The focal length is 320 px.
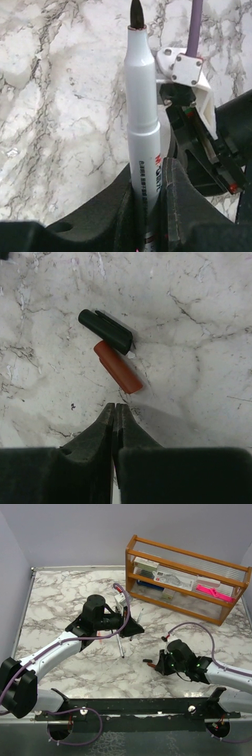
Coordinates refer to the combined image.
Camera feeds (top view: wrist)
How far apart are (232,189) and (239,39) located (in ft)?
1.12

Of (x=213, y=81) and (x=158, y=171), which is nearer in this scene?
(x=158, y=171)

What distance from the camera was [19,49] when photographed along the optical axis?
1.281 ft

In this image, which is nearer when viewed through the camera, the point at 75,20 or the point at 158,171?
the point at 158,171

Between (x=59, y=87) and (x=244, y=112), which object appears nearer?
(x=244, y=112)

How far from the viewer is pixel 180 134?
0.27 m

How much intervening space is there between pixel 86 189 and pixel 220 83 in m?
0.27

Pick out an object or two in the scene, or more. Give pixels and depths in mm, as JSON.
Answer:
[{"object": "silvery-grey pen", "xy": [142, 113], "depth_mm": 90}]

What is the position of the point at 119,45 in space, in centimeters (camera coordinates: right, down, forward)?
(-0.7, -11.0, 44.7)

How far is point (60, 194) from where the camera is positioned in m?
0.34

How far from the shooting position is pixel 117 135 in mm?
392

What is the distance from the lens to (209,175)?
0.982ft

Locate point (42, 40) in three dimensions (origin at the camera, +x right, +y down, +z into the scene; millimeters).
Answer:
(-99, -103, 405)

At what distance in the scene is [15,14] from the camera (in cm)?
40.6

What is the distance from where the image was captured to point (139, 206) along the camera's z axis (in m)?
0.11

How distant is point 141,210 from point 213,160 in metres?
0.16

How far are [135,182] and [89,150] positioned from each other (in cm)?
27.0

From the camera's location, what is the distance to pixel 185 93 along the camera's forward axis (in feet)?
0.75
